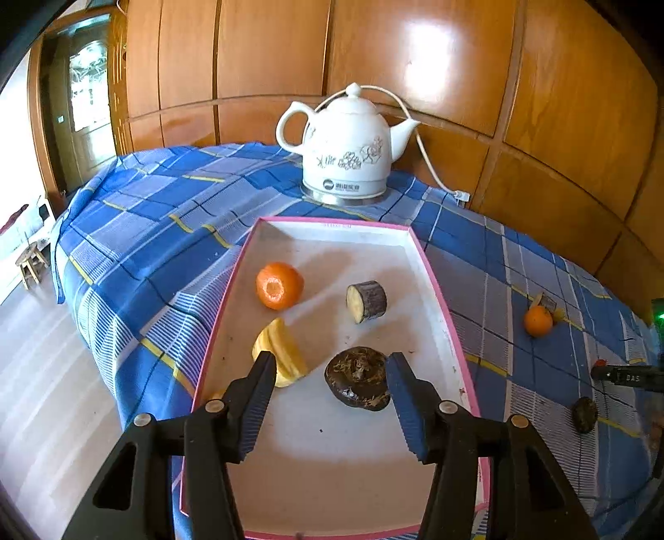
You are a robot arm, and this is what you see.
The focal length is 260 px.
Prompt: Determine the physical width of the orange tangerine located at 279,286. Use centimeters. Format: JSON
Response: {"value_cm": 4.1}

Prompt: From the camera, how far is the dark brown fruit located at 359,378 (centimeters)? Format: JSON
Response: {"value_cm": 15.9}

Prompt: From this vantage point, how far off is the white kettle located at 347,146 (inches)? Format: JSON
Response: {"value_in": 12.9}

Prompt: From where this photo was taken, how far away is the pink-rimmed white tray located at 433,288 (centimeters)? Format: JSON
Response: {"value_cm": 22.7}

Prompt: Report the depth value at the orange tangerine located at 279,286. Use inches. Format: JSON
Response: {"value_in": 8.2}

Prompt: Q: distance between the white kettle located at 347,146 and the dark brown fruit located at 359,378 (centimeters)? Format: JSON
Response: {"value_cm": 31.5}

